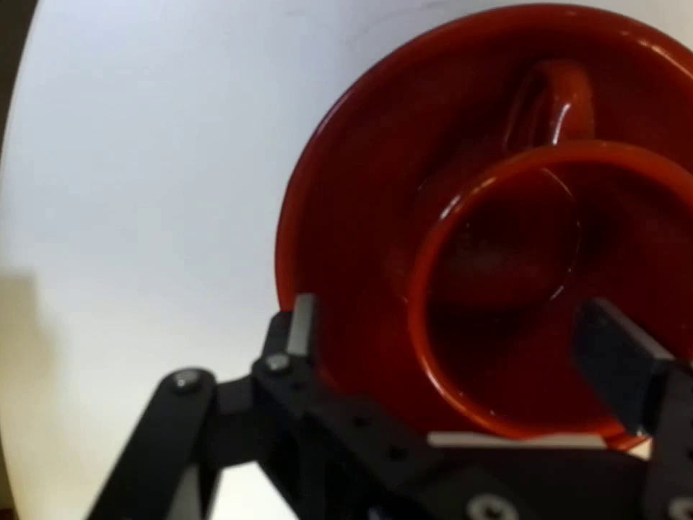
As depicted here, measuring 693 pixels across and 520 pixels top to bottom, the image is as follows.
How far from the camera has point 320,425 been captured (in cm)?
9.2

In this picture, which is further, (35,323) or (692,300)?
(35,323)

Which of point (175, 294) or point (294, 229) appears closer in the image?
point (294, 229)

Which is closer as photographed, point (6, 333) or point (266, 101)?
point (266, 101)

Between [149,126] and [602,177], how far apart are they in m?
0.178

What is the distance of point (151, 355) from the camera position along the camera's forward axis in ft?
0.800

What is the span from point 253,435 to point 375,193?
109 mm

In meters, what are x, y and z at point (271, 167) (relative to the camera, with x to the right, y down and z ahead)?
(-0.031, -0.039, 0.221)

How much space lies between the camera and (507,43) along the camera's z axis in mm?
161

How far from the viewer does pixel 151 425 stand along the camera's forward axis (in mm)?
98

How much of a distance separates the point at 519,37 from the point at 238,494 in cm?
23.5

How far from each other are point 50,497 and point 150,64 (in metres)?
0.214

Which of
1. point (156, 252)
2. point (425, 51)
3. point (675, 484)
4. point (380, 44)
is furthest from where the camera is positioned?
point (156, 252)

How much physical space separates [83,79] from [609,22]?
0.191 metres

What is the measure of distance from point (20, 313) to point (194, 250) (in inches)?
3.38

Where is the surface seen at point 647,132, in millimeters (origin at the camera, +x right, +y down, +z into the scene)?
(100, -42, 176)

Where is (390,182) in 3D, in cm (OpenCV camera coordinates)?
(1.6, -2.9, 20.0)

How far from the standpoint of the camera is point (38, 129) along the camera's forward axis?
21.8cm

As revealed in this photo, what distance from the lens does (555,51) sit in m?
0.164

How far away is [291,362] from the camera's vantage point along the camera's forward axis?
0.118 metres

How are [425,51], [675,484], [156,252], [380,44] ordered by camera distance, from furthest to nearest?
[156,252], [380,44], [425,51], [675,484]

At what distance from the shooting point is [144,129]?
0.218 metres

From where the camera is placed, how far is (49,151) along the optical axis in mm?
221
